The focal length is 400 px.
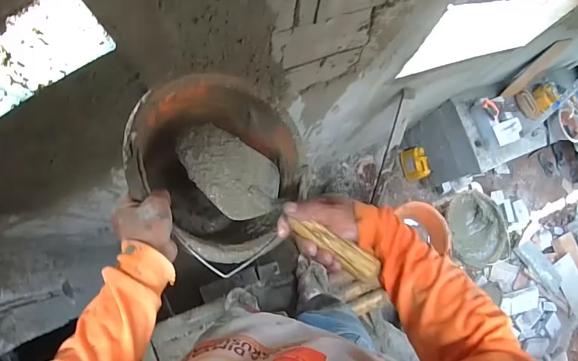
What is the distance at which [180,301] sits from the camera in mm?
3035

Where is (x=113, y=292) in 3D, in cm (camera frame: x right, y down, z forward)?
(-16.6, 10.4, 33.5)

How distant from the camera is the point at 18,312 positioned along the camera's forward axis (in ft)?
3.601

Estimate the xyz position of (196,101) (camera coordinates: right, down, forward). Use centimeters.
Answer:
(-12.6, -11.5, 54.3)

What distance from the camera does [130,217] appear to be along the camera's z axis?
1.272 feet

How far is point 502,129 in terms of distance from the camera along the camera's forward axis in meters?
2.116

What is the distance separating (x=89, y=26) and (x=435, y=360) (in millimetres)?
609

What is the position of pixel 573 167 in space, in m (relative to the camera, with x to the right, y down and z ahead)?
(2.847, -0.315, 3.175)

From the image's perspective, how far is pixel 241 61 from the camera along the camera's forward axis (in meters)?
0.860

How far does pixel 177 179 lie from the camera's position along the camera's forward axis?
613 mm

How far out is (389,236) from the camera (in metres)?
0.426

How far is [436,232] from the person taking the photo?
122.5 centimetres

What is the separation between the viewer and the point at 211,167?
49.8 centimetres
